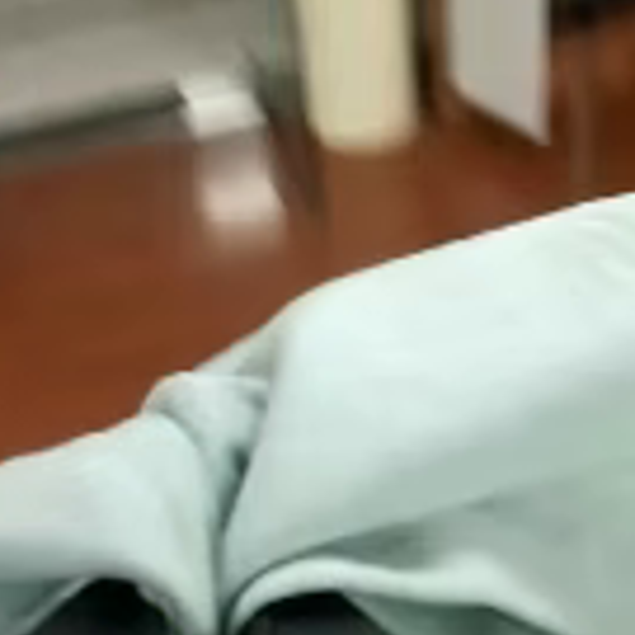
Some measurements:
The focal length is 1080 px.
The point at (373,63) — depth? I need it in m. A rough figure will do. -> Its depth is about 1.05 m.
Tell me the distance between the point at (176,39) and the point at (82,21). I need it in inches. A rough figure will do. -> About 4 in.
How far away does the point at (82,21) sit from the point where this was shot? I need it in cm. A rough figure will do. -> Around 117 cm.
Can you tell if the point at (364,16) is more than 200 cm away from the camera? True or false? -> False.
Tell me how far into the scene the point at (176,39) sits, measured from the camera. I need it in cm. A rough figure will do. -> The depth is 120 cm.
